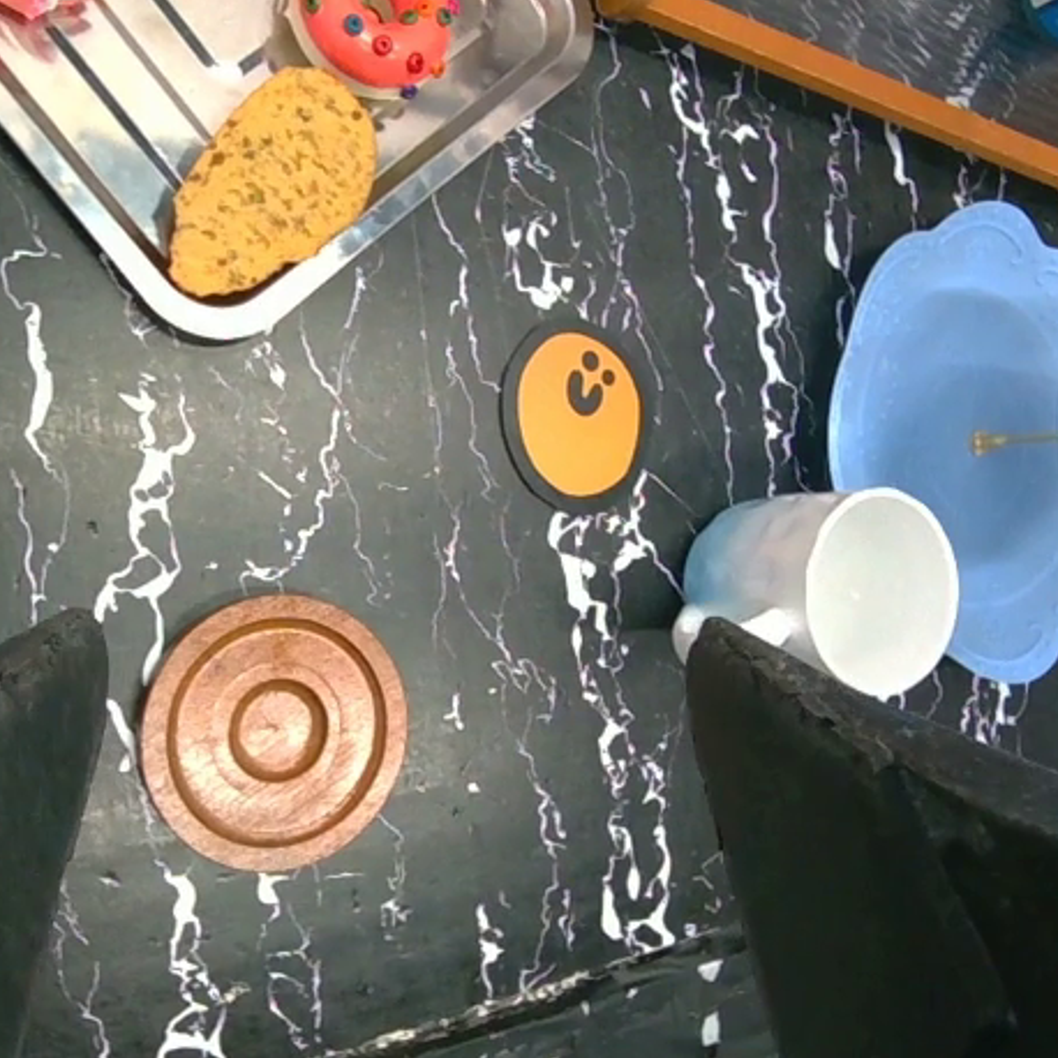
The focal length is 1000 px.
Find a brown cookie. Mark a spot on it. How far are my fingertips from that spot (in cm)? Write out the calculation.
Where the fingertips would meet: at (393, 637), depth ≈ 14.9 cm
Brown cookie: at (273, 195), depth ≈ 39.1 cm
Ahead = object depth - fingertip depth = 39.1 - 14.9 = 24.2 cm
Right of the fingertips ≈ -5.1 cm
Down from the fingertips ≈ -14.4 cm
Straight-line distance = sqrt(ahead^2 + right^2 + down^2) = sqrt(24.2^2 + (-5.1)^2 + (-14.4)^2) = 28.6 cm
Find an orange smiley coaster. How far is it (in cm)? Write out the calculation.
Location: (574, 391)
Opposite edges: (576, 324), (576, 511)
Size in the image = 511 - 324 = 187 px
Real size ≈ 8.7 cm
Depth = focal length * real size / size in the image = 1000 * 8.7 / 187 = 46.5 cm
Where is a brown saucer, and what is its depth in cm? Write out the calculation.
Location: (273, 714)
Opposite edges: (273, 597), (273, 869)
Size in the image = 869 - 597 = 272 px
Real size ≈ 10.7 cm
Depth = focal length * real size / size in the image = 1000 * 10.7 / 272 = 39.3 cm
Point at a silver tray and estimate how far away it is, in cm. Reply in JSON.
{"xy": [112, 86], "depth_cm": 38.8}
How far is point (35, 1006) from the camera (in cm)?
36.9
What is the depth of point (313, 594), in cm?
41.5
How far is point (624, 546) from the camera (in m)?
0.475
